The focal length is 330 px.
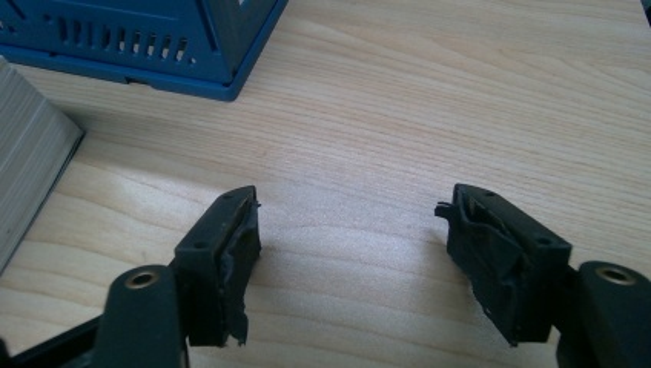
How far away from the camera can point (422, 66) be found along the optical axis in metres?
0.15

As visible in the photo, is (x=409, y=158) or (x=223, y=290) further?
(x=409, y=158)

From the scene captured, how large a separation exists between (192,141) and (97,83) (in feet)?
0.19

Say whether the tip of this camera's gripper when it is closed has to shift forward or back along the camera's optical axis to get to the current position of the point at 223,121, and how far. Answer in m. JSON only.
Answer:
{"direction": "forward", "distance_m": 0.020}

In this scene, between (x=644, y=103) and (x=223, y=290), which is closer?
(x=223, y=290)

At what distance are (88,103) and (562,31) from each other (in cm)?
22.0

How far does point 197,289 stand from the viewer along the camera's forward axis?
62 mm

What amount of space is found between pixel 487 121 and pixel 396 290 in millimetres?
79

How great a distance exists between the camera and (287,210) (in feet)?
0.37

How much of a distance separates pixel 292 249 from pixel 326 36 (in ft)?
0.35

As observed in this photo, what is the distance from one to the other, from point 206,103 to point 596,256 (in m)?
0.15

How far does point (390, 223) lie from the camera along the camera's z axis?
110mm

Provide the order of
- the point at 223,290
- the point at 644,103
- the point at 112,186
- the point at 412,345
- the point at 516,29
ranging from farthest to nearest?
the point at 516,29
the point at 644,103
the point at 112,186
the point at 412,345
the point at 223,290

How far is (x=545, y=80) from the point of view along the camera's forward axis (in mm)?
145

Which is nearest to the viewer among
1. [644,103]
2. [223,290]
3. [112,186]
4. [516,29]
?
[223,290]

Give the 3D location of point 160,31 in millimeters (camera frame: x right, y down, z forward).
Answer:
(-59, -54, 118)

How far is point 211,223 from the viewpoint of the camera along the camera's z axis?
2.80 inches

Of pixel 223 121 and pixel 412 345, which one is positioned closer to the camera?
pixel 412 345

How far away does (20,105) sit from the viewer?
10.1cm

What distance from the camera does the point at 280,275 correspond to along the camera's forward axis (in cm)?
10.1

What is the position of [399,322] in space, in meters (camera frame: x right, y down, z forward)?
(0.021, 0.039, 0.094)

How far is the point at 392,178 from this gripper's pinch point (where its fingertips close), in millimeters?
18

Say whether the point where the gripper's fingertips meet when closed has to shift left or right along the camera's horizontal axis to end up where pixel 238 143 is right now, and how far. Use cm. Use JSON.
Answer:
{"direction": "left", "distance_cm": 4.1}

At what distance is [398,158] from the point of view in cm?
12.3

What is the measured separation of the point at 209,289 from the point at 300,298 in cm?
4.1

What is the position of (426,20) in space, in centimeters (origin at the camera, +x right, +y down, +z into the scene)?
(5.1, -8.2, 16.6)

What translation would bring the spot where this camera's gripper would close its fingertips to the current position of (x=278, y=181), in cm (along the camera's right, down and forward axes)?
(-2.5, -0.7, 0.5)
